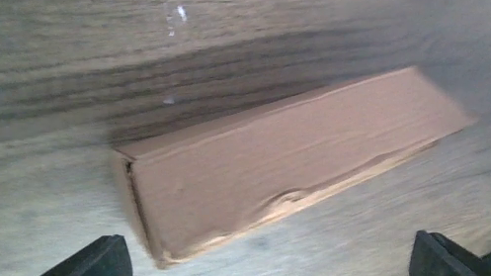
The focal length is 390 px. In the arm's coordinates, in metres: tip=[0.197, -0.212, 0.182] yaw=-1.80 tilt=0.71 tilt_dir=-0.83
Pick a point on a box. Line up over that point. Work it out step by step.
Box: pixel (204, 183)
Spot straight below the gripper: (205, 226)
Gap right in the picture ≈ 0.002 m
Gap up in the picture ≈ 0.016 m
Picture right, in the arm's axes = (cos(yaw), sin(yaw)) = (cos(-1.80), sin(-1.80)) = (-0.227, -0.974)
Picture up, in the arm's axes = (-sin(yaw), cos(yaw)) = (0.974, -0.227)
Move = gap right × picture right + gap up × picture up = 0.002 × (-0.227, -0.974) + 0.016 × (0.974, -0.227) = (0.015, -0.006) m
New position = tip + move = (0.197, -0.212) + (0.015, -0.006) = (0.212, -0.218) m
Length of the move = √(0.015² + (-0.006)²) = 0.016 m
Lined up already (within 0.02 m)? 0.016 < 0.02, so yes
